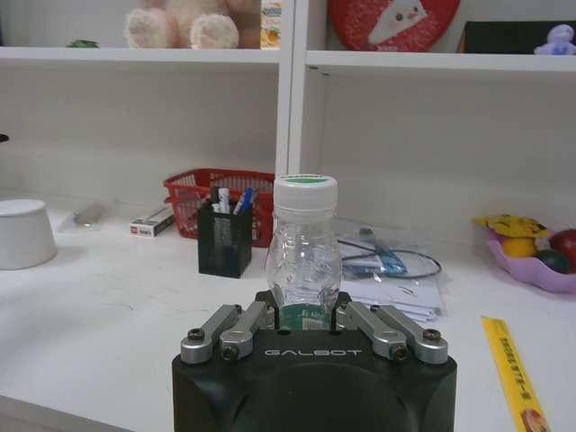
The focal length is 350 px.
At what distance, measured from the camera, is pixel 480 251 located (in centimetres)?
72.2

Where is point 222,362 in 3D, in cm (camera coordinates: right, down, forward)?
(-2.1, 4.9, 11.9)

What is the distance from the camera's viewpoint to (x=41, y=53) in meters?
0.591

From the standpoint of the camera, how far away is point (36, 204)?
58.9 cm

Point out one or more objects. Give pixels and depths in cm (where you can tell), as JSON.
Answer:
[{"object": "white cup", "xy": [22, 232], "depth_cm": 55.9}, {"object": "small clear bottle", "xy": [305, 241]}]

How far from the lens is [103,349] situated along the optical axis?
0.402 metres

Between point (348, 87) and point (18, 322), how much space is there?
67.6 centimetres

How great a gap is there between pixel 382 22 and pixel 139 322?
609 mm

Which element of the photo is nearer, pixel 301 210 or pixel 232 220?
pixel 301 210

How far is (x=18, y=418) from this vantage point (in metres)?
0.342

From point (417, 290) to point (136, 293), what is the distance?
1.380 ft

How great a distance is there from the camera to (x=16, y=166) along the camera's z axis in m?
0.983

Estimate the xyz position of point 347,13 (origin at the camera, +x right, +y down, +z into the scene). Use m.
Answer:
(0.110, -0.357, 0.609)

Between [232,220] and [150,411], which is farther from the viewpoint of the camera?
[232,220]

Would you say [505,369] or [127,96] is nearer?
[505,369]

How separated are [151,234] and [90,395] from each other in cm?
41.5

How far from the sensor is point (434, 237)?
770 millimetres

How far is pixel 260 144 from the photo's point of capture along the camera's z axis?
79.6cm
